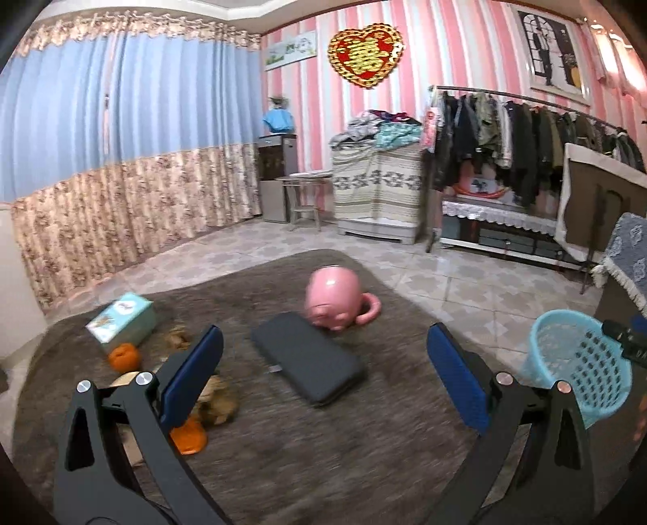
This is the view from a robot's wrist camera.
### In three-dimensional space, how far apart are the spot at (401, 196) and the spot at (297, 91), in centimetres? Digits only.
183.4

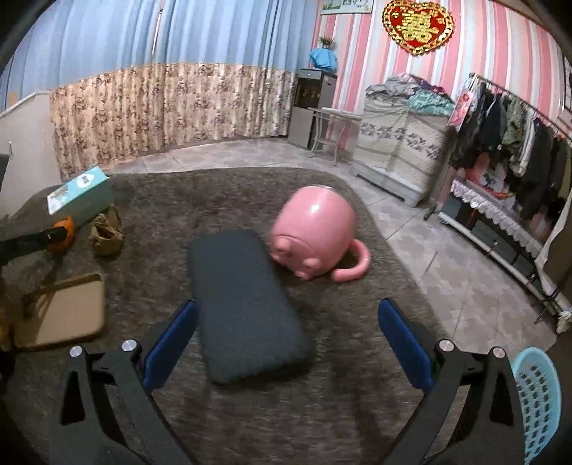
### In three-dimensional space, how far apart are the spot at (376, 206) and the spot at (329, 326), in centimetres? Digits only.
157.2

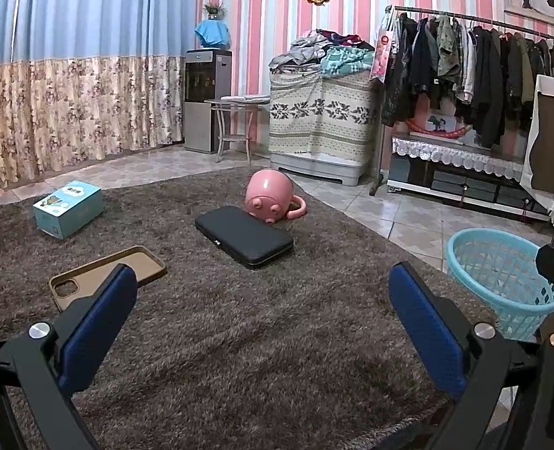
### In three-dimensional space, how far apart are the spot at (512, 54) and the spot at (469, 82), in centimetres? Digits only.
40.3

